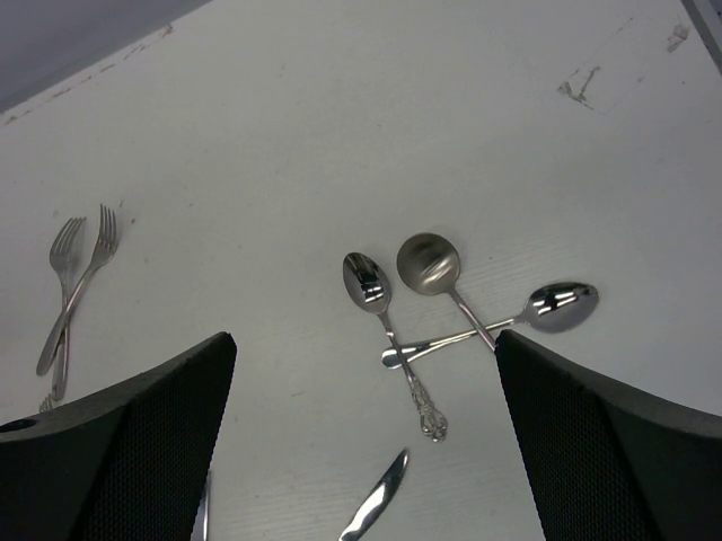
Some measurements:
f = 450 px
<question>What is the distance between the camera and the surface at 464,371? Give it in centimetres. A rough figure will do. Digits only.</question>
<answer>35</answer>
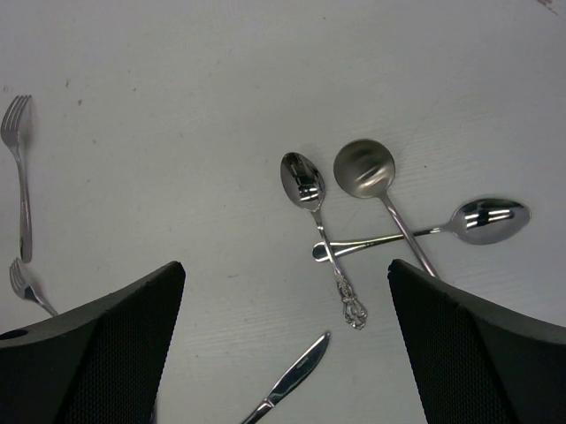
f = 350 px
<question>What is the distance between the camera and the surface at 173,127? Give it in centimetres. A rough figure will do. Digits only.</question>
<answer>34</answer>
